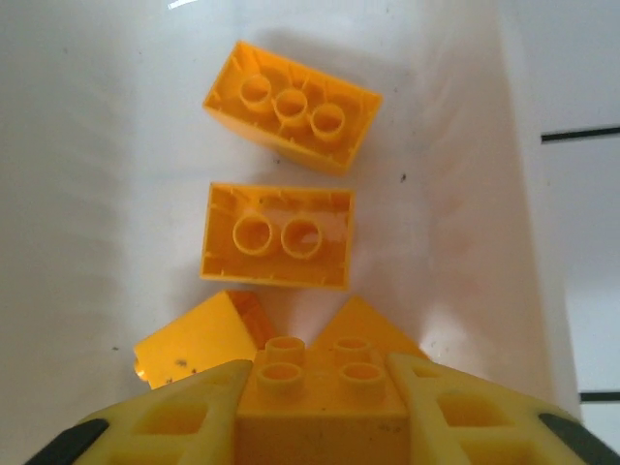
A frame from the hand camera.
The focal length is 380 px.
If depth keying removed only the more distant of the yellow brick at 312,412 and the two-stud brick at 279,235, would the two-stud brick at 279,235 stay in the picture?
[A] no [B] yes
[A] no
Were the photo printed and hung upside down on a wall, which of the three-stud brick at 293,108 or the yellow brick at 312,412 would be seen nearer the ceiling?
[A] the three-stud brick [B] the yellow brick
[B] the yellow brick
